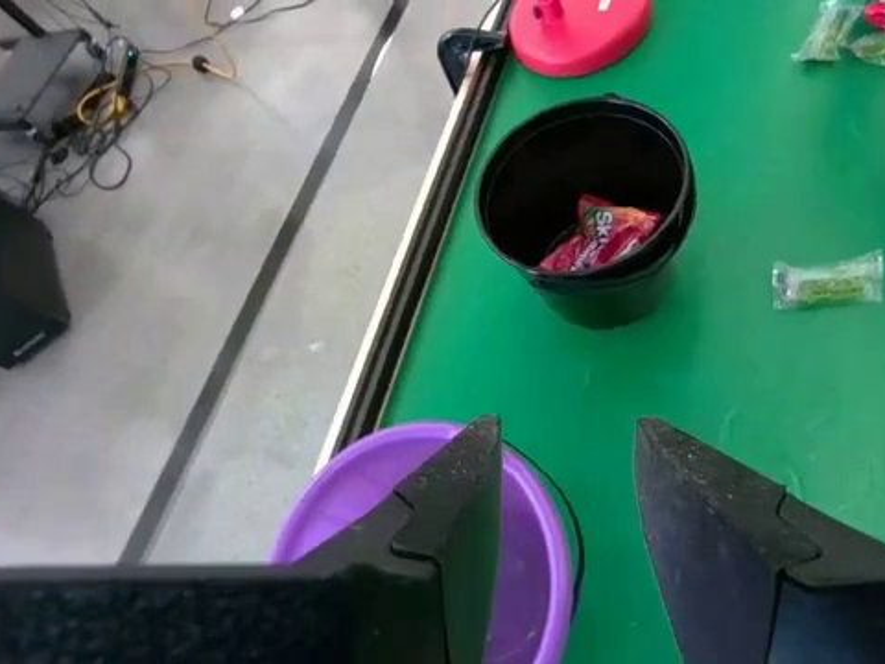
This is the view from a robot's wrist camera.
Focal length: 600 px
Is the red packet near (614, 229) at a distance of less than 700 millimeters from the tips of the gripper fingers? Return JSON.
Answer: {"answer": true}
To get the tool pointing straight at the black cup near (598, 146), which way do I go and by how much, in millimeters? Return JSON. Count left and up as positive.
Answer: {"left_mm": -51, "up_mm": 37}
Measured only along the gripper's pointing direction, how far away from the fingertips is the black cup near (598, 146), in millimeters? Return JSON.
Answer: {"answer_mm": 380}
